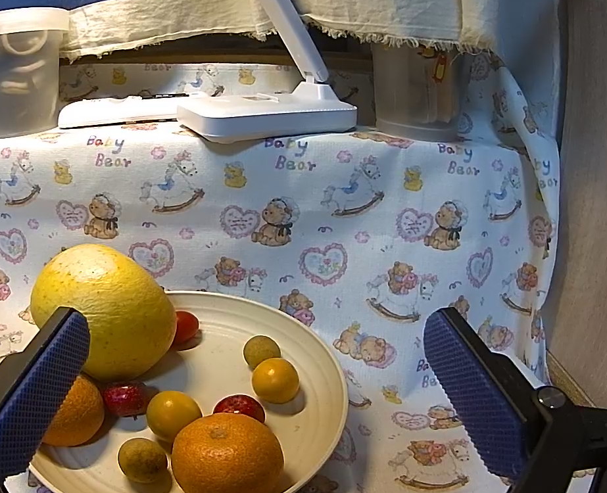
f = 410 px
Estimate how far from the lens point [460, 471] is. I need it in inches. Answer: 7.8 inches
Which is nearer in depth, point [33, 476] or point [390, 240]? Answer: Point [33, 476]
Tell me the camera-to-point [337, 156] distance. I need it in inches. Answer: 10.9 inches
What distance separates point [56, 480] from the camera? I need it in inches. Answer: 5.3 inches
